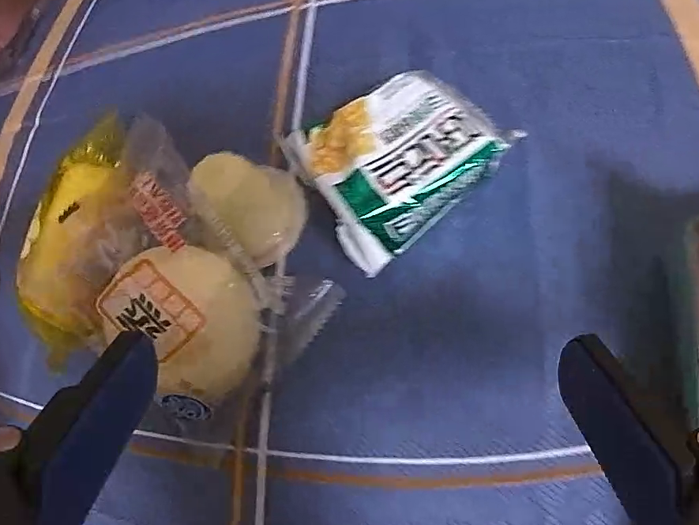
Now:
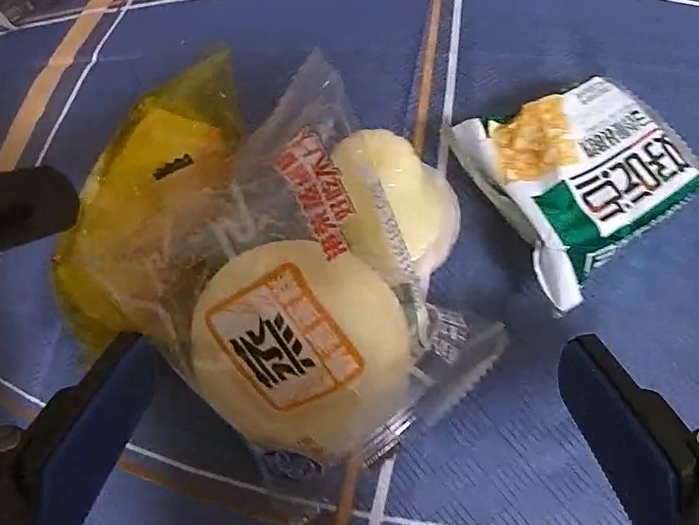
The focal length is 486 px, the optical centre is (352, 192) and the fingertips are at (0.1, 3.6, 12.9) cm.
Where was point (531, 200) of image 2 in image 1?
[333, 187]
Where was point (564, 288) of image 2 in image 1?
[369, 253]
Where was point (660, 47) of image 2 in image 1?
[497, 27]
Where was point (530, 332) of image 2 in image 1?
[361, 290]
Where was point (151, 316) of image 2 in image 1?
[74, 315]
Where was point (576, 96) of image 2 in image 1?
[379, 94]
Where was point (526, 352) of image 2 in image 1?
[362, 307]
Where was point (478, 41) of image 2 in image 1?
[327, 56]
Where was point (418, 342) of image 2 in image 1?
[258, 301]
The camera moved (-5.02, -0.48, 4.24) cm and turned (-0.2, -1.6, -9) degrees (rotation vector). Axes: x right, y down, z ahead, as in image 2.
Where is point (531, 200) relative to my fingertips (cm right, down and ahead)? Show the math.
Same point in image 1: (333, 187)
Lens distortion: small
Without the rotation = (333, 187) rotated by (0.2, 1.6, 9) degrees = (348, 183)
Shift in x = 348 - 531 = -183 px
Pixels from centre = 348 - 352 = -4 px
Depth = (focal length * move right - pixels from centre * move ahead) / shift = (486 * (-5.02) - (-4) * 4.24) / (-183) = (-2439.72 - (-16.96)) / (-183) = -2422.76 / (-183) = 13.2 cm
Right of the camera: about 5.1 cm
Down from the camera: about 0.2 cm
Offset = (right, down, depth) - fingertips = (5.1, 0.2, 13.2) - (0.1, 3.6, 12.9) = (5.0, -3.4, 0.3) cm
Between the fingers? no
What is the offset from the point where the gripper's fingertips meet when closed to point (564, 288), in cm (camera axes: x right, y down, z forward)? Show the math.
Same point in image 1: (369, 253)
Lens distortion: too large to triangulate
Depth: about 11.9 cm
Right of the camera: about 5.6 cm
Down from the camera: about 2.6 cm
Offset = (right, down, depth) - fingertips = (5.6, 2.6, 11.9) - (0.1, 3.6, 12.9) = (5.5, -1.0, -1.0) cm
Between the fingers? no
